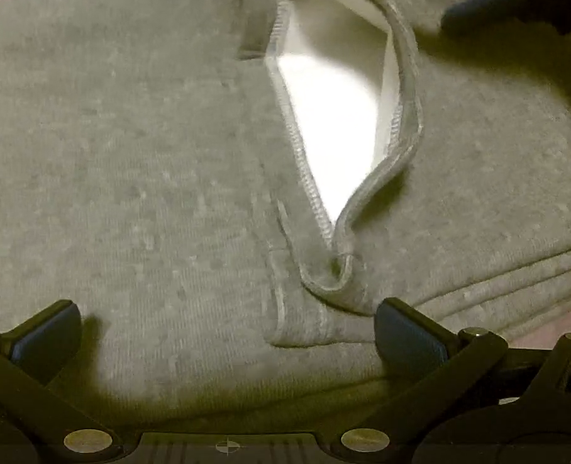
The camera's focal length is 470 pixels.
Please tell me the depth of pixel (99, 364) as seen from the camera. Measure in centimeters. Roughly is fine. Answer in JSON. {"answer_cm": 15}
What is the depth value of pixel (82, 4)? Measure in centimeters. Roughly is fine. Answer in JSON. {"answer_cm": 25}
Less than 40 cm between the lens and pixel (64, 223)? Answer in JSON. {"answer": true}
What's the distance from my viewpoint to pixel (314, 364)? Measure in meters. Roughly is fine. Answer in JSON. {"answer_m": 0.16}
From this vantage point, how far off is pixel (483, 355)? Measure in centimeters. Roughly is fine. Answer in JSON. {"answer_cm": 9}
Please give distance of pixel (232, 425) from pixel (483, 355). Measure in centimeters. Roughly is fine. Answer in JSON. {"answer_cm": 9}
